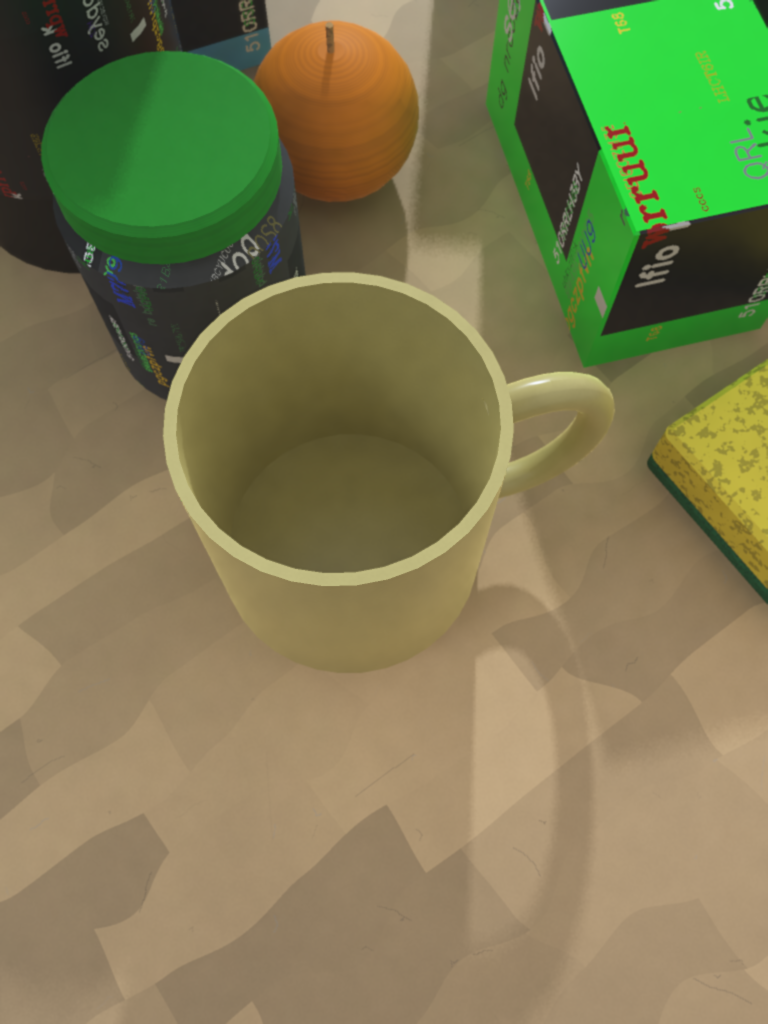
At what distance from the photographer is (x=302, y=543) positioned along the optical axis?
310 mm

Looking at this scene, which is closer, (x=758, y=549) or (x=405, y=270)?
(x=758, y=549)

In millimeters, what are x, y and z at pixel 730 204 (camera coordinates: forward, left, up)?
(272, -97, 86)

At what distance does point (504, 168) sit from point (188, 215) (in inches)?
6.54

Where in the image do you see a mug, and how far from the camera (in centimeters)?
(356, 461), 32.0 centimeters

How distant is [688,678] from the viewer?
0.298 meters

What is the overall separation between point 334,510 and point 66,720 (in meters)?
0.104

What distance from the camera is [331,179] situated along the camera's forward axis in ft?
1.090

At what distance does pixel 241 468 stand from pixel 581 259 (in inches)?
5.06

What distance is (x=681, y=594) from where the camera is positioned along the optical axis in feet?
1.010

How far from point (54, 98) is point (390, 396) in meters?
0.128

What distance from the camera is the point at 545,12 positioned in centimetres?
29.9

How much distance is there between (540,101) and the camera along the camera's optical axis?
319 mm

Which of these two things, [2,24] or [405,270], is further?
[405,270]

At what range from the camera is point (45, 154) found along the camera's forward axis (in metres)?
0.253

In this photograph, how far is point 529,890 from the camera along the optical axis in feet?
0.904

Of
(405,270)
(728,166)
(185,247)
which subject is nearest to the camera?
(185,247)

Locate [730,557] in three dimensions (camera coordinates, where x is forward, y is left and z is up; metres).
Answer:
(0.309, -0.110, -0.014)
